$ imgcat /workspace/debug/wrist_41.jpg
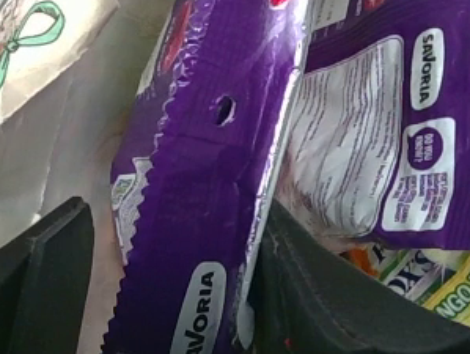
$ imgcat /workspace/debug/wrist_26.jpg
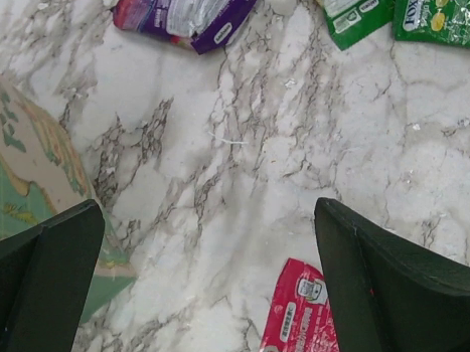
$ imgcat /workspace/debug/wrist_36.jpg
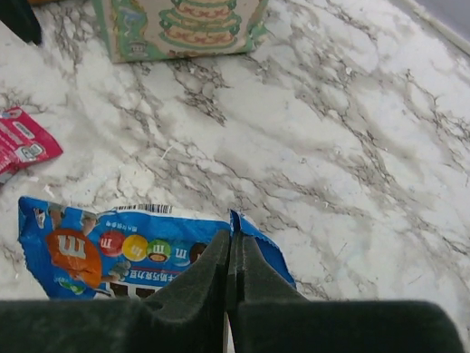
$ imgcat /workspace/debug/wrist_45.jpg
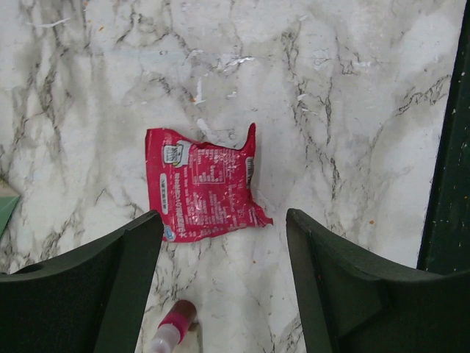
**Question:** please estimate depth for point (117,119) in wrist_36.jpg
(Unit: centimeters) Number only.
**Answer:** 43.6

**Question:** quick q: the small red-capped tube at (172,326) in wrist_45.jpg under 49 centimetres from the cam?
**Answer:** yes

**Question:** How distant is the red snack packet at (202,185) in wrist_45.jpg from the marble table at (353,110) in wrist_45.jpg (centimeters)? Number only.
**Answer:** 12.0

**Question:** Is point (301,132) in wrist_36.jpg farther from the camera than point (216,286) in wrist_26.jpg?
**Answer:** yes

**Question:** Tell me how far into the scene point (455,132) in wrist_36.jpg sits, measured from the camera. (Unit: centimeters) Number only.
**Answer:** 43.8

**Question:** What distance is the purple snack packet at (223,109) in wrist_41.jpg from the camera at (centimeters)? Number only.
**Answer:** 10.8

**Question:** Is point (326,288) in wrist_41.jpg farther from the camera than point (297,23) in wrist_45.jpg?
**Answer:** no

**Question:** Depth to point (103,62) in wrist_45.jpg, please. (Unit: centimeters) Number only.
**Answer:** 22.8

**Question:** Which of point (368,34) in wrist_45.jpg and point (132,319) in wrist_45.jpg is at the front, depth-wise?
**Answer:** point (132,319) in wrist_45.jpg

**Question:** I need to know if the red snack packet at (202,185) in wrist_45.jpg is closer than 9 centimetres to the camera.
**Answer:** no

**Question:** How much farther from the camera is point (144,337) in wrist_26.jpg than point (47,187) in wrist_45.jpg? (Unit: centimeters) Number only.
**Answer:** 9.9

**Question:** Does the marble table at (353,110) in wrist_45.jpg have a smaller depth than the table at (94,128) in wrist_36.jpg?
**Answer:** yes

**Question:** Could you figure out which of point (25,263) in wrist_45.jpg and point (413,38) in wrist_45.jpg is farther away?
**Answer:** point (25,263) in wrist_45.jpg

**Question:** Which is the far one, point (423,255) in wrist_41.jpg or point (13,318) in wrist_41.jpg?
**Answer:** point (423,255) in wrist_41.jpg

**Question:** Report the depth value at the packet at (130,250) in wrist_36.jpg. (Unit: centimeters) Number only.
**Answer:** 15.1

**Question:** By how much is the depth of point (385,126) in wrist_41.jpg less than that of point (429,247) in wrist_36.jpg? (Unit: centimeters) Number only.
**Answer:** 20.6

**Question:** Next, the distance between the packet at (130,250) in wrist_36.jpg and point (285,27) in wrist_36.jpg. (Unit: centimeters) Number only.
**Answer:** 43.9

